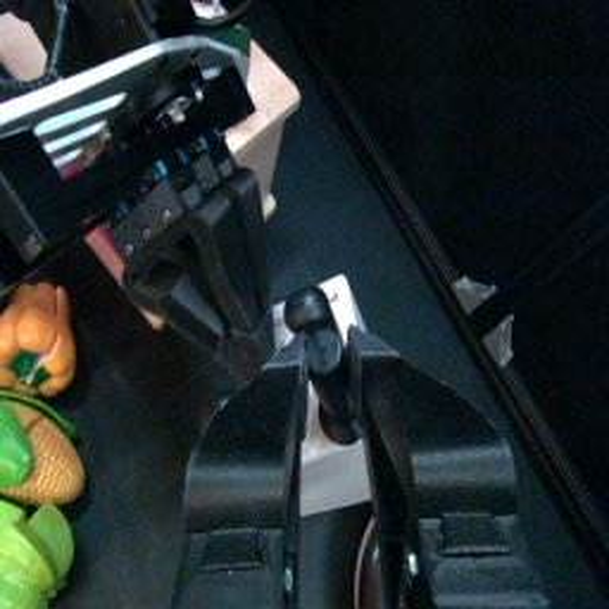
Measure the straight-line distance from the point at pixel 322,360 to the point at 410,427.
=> 4.5 centimetres
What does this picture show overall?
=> Black gripper fingers hold a small dark object above a white item on a dark table, with another robot gripper nearby and colourful toy-like vegetables at the left.
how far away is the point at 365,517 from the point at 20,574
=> 21.9 centimetres
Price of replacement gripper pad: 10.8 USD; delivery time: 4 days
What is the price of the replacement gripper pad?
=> The replacement gripper pad costs 10.8 USD.
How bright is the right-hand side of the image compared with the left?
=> The right-hand side is much darker than the left.
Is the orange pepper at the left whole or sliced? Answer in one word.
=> Whole
